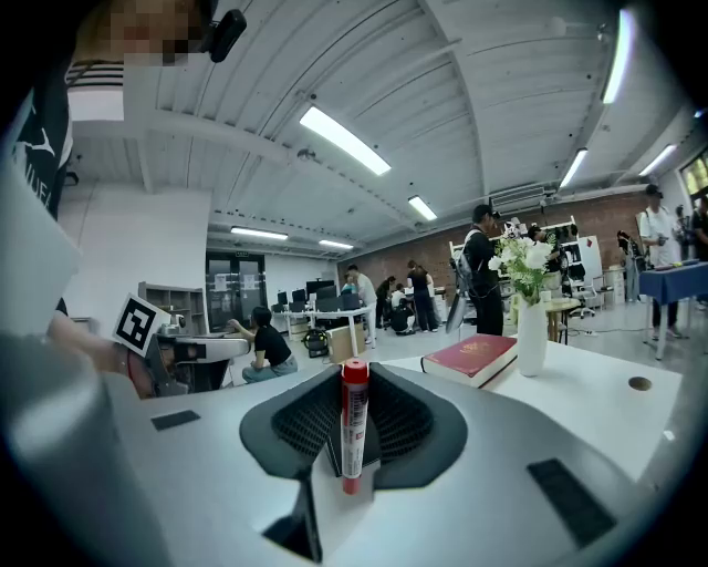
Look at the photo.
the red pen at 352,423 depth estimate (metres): 0.09
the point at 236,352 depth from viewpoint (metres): 0.20
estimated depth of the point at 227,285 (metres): 4.07
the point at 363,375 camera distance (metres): 0.09
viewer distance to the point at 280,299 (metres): 4.54
